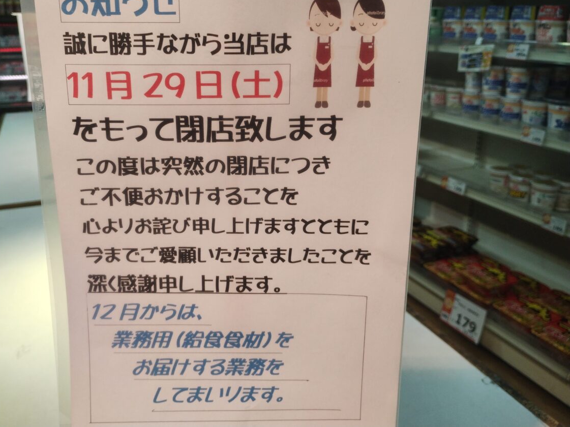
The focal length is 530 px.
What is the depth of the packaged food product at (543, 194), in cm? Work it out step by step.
Endpoints: (546, 181), (546, 210)
Actual span ≈ 10.9 cm
Apparent span = 210 − 181 = 29 px
Distance from the camera = focal length × actual span ÷ apparent span = 530 × 10.9 ÷ 29 = 199.2 cm
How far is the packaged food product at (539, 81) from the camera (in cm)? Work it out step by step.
Endpoints: (542, 67), (537, 99)
Actual span ≈ 12.5 cm
Apparent span = √((542 − 537)² + (99 − 67)²) = 32 px
Distance from the camera = focal length × actual span ÷ apparent span = 530 × 12.5 ÷ 32 = 207.0 cm
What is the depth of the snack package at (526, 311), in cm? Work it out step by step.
Endpoints: (493, 305), (569, 319)
Actual span ≈ 29.3 cm
Apparent span = √((569 − 493)² + (319 − 305)²) = 77 px
Distance from the camera = focal length × actual span ÷ apparent span = 530 × 29.3 ÷ 77 = 201.7 cm
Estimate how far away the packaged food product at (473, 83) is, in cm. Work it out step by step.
Endpoints: (473, 72), (473, 92)
Actual span ≈ 8.2 cm
Apparent span = 92 − 72 = 20 px
Distance from the camera = focal length × actual span ÷ apparent span = 530 × 8.2 ÷ 20 = 217.3 cm
